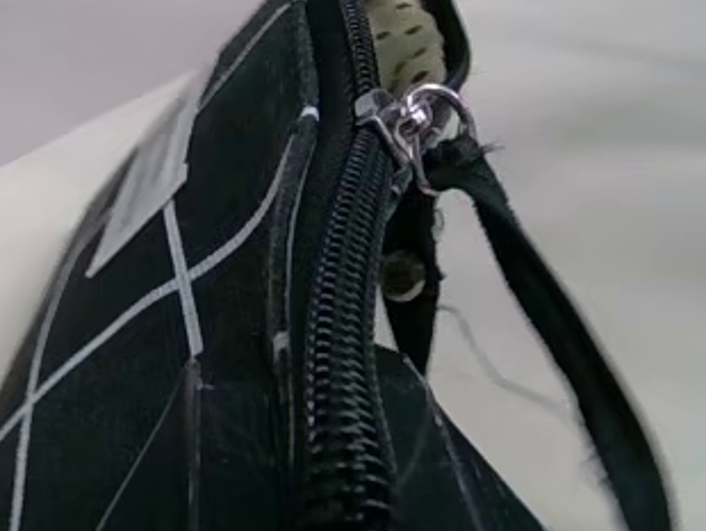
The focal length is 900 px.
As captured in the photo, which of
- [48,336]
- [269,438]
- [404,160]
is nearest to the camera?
[269,438]

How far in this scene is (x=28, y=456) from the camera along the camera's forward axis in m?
0.13

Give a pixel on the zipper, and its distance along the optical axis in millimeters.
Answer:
[349, 340], 79 millimeters

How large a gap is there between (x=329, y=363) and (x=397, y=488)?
0.52 inches

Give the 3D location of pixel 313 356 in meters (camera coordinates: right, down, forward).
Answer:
(-0.004, 0.008, 0.078)

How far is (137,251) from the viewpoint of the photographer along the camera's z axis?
143mm

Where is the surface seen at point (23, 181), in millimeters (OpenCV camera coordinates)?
(-116, -30, 305)

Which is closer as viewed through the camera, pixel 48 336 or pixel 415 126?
pixel 415 126

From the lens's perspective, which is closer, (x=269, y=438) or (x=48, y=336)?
(x=269, y=438)

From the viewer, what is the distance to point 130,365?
0.12m

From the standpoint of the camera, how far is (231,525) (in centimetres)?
6.5

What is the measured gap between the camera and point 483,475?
0.07m

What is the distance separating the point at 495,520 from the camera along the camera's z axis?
0.07 m

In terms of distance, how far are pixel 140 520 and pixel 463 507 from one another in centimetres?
2.5

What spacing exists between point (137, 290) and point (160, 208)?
0.02m

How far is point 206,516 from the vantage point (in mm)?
65

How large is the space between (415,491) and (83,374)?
80 mm

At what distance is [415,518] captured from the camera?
0.07 m
